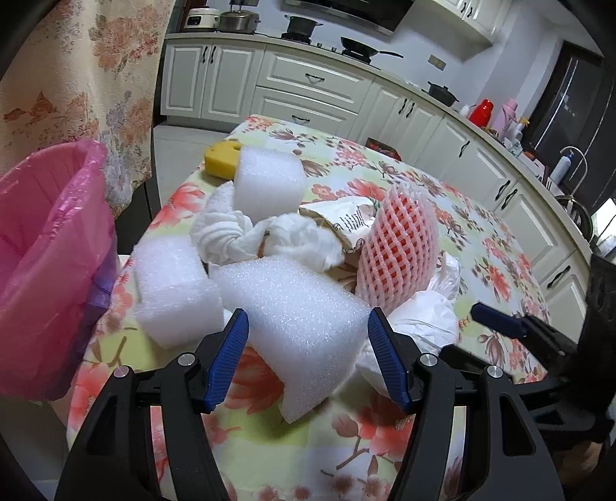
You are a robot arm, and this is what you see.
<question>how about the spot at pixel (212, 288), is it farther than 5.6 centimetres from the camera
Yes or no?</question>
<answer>yes</answer>
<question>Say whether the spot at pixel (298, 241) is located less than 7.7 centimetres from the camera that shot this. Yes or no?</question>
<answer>no</answer>
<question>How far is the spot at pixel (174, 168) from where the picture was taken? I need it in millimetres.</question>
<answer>1166 millimetres</answer>
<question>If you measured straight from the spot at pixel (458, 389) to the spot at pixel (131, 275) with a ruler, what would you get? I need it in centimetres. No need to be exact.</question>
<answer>23 centimetres</answer>
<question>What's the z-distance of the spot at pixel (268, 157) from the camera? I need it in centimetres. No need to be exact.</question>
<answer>20 centimetres</answer>
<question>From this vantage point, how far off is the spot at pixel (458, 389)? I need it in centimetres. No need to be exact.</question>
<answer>6 centimetres</answer>
